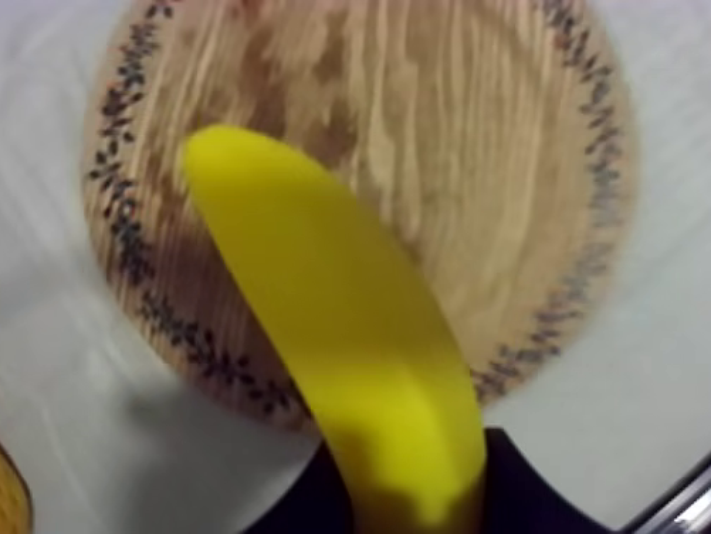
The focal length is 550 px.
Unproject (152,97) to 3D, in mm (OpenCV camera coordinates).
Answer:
(-120, -99, 295)

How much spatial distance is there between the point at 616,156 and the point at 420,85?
0.124 metres

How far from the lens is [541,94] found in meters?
0.291

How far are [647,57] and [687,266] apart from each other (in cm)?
13.7

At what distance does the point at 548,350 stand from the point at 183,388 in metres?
0.222

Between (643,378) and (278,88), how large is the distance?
28.8cm

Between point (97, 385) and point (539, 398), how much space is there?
28.3 cm

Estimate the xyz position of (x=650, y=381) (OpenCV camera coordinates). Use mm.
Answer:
(192, 75, 317)

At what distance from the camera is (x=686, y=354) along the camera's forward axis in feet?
1.030

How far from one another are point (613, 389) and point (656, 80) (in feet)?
0.657

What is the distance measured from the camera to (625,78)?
0.290 meters

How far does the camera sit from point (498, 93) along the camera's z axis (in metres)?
0.293

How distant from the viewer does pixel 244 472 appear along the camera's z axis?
1.083ft

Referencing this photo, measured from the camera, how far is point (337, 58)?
29.1 cm

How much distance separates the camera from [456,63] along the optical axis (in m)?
0.291

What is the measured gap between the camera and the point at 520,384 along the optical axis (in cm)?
31.3

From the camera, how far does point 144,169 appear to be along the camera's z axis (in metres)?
0.301

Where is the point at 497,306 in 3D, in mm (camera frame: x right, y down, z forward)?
(81, 22, 306)
